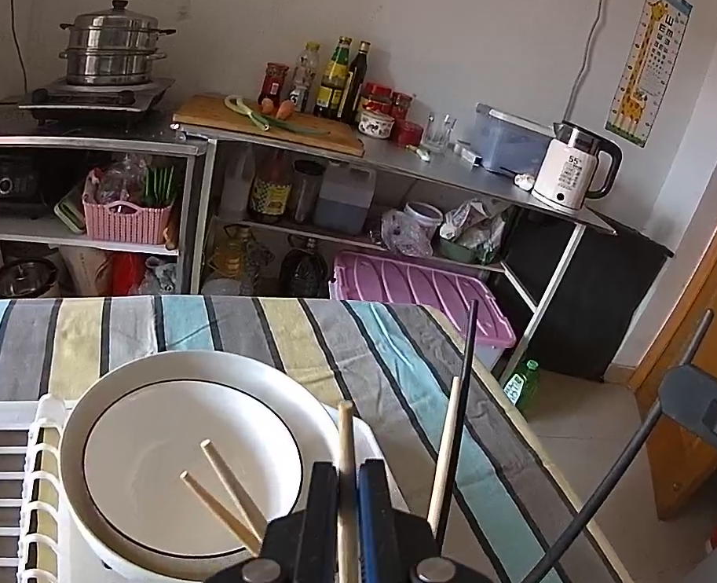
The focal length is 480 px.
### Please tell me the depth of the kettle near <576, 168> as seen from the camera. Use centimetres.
115.6 centimetres

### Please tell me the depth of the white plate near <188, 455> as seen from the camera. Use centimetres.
25.1 centimetres

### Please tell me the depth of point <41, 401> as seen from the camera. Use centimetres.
28.9 centimetres

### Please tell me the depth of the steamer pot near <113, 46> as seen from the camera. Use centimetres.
94.0 centimetres

